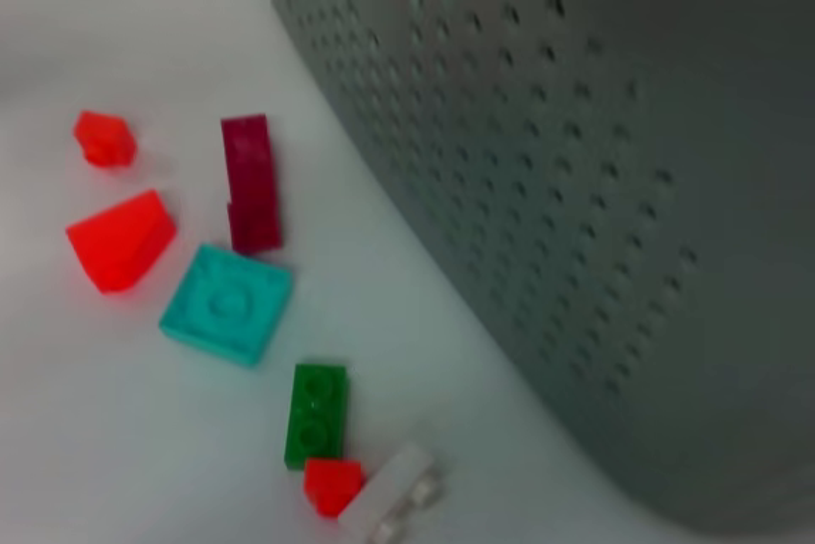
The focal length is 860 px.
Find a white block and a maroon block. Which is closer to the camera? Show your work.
White block: pixel (389, 497), depth ≈ 23.8 cm
Maroon block: pixel (250, 183), depth ≈ 28.7 cm
Compare the depths: 23.8 < 28.7
Closer: white block
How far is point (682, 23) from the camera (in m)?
0.112
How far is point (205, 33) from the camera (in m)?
0.324
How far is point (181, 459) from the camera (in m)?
0.259
